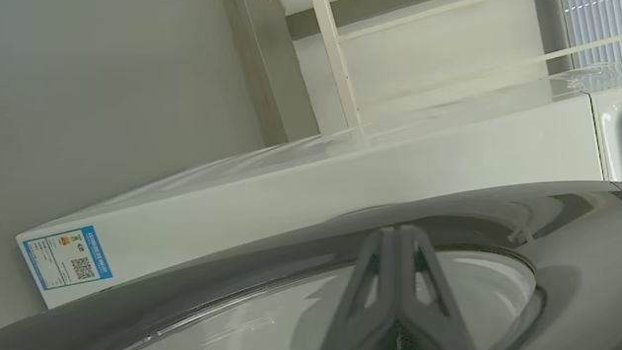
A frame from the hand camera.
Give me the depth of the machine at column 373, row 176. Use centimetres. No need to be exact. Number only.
47
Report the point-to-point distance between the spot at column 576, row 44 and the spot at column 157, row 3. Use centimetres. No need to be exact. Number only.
88
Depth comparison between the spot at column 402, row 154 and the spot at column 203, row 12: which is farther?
spot at column 203, row 12
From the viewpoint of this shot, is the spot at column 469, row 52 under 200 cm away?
Yes.
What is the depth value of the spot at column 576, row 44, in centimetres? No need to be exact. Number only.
100
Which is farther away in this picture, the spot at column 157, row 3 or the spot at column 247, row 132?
spot at column 247, row 132
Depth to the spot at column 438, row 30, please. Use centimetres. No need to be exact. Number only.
109
